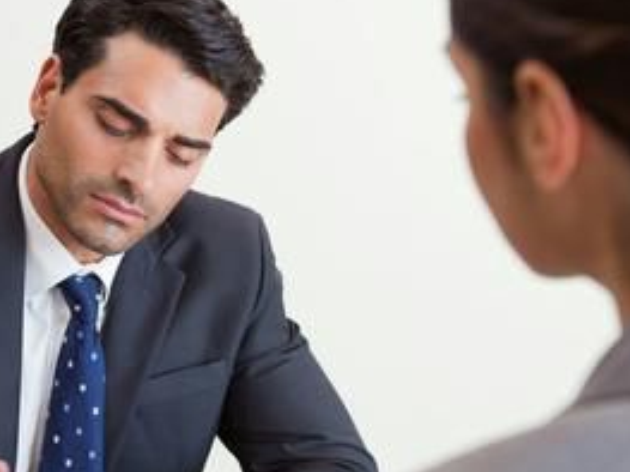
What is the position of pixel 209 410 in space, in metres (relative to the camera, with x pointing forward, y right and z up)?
(2.31, -0.14, -0.23)

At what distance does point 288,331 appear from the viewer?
2.42 metres

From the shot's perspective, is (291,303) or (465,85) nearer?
(465,85)

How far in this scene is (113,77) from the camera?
7.34 feet

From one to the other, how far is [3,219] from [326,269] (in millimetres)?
1398

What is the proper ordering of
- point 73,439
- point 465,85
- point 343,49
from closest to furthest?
point 465,85 → point 73,439 → point 343,49

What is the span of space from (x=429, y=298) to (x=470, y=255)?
0.12 metres

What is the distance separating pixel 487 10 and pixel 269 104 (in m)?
2.56

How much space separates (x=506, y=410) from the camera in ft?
12.2

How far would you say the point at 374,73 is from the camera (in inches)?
140

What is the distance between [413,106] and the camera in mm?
3589

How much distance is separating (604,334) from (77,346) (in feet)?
5.85

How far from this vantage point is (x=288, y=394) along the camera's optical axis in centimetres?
233

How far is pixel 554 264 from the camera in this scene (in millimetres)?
1037

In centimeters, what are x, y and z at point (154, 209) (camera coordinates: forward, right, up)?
(223, -20, 3)

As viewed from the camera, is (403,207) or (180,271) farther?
(403,207)

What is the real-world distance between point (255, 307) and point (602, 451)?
1502mm

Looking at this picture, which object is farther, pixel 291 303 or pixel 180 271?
pixel 291 303

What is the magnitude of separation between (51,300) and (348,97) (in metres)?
1.39

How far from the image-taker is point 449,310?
366 cm

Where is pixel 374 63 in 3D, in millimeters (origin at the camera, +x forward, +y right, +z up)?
(3560, 119, 343)

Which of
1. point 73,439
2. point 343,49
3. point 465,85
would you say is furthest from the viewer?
point 343,49

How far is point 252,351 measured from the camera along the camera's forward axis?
2.36 m
